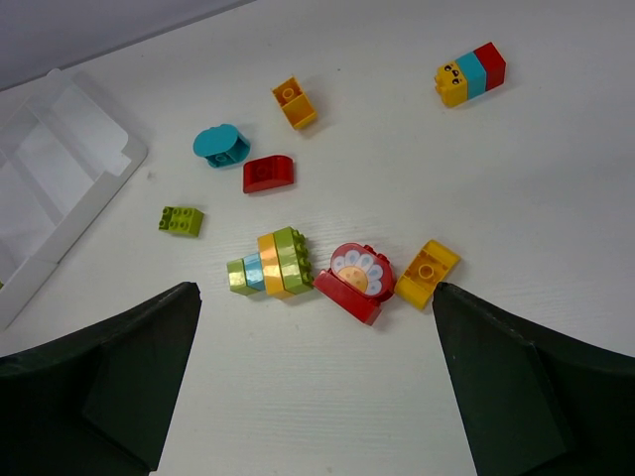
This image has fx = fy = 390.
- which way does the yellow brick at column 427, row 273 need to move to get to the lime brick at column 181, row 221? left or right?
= left
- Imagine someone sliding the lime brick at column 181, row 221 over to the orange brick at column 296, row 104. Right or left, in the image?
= right
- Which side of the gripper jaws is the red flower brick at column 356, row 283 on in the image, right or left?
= right
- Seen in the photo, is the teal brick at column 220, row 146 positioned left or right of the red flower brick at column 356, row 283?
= left
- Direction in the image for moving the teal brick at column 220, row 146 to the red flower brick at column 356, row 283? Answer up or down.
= down
